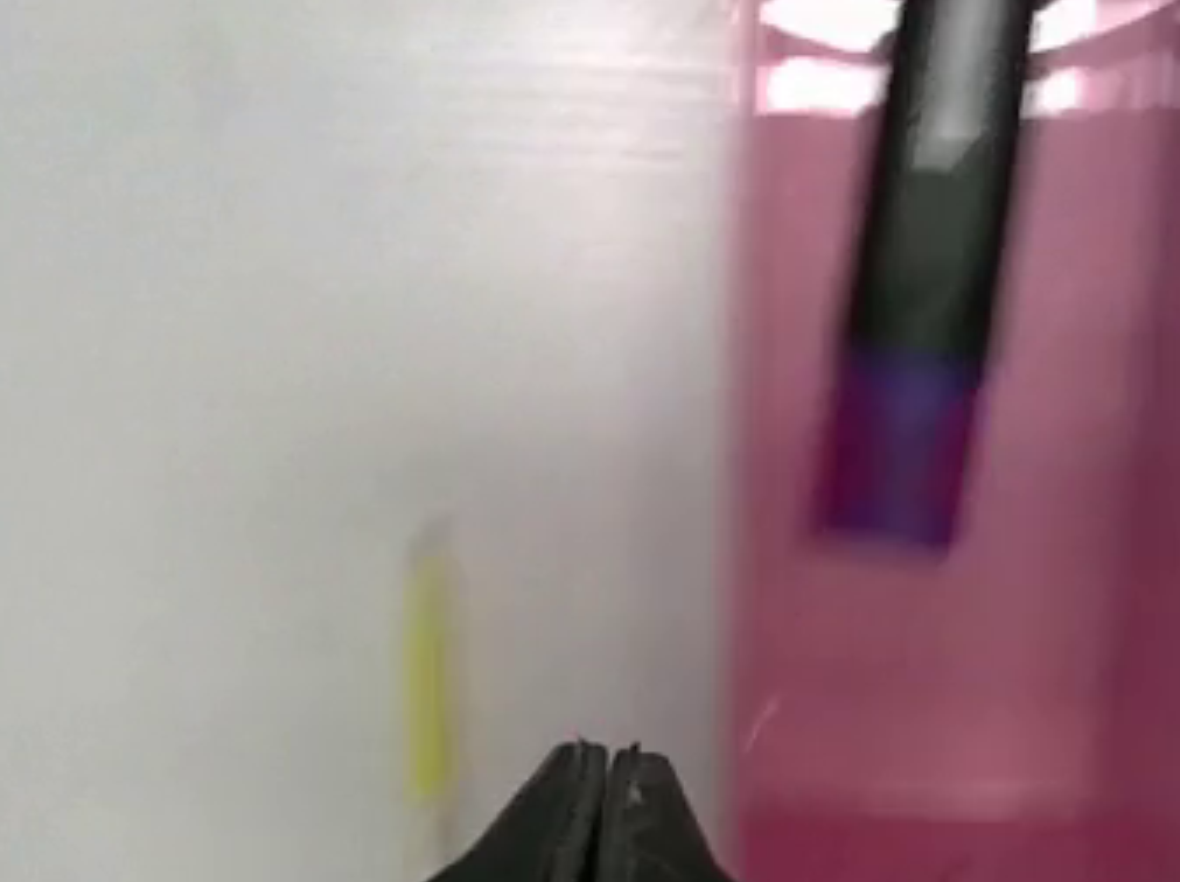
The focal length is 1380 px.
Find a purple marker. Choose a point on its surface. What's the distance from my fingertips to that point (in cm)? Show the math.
Where the fingertips would meet: pixel (606, 780), depth ~ 14.9 cm
Purple marker: pixel (929, 260), depth ~ 21.2 cm
Ahead = object depth - fingertip depth = 21.2 - 14.9 = 6.3 cm
Right of the fingertips ~ 4.8 cm
Down from the fingertips ~ -7.3 cm
Distance = sqrt(ahead**2 + right**2 + down**2) = sqrt(6.3**2 + 4.8**2 + (-7.3)**2) = 10.8 cm
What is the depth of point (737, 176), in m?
0.237
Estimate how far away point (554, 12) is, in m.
0.236
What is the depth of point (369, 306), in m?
0.251
